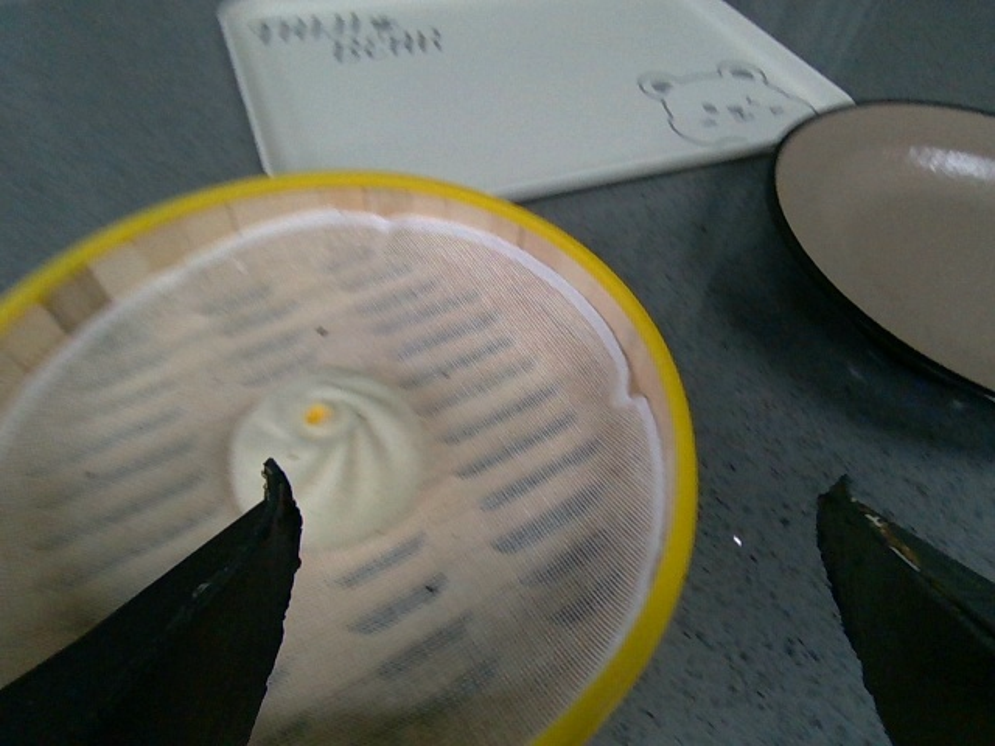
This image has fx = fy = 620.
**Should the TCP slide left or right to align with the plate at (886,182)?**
right

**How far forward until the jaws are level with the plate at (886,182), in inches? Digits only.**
10.5

